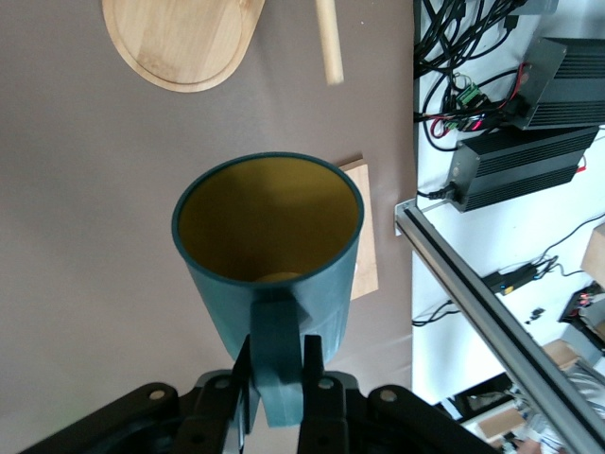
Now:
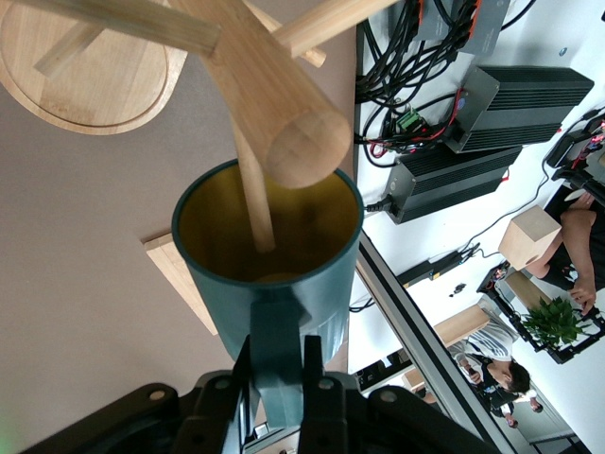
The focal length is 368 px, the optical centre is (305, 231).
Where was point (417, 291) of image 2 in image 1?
hidden
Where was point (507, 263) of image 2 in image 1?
[594, 285]
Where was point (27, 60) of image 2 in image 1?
[132, 17]
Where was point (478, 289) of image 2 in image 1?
[560, 319]
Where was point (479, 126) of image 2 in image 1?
[547, 97]
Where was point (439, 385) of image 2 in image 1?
[520, 365]
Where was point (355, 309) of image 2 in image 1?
[419, 323]
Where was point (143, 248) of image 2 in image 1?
hidden
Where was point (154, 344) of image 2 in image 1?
[216, 336]
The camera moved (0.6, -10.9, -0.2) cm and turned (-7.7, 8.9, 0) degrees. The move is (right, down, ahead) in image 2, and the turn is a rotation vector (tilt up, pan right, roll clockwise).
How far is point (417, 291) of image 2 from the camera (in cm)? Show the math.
Match in image 1: hidden, so can't triangulate
Depth ~ 118.5 cm
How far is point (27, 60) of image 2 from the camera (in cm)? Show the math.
Match in image 1: (132, 17)
Lens distortion: small
With the camera's turn undone = (132, 17) rotated by (7.7, -8.9, 0) degrees = (33, -82)
Parallax in y = -82 - 60 = -142 px
Pixels from centre = -82 - 231 = -313 px
Depth = (focal length * move down - pixels from centre * move ahead) / parallax = (368 * (-10.9) - (-313) * (-0.2)) / (-142) = (-4011.2 - 62.6) / (-142) = -4073.8 / (-142) = 28.7 cm
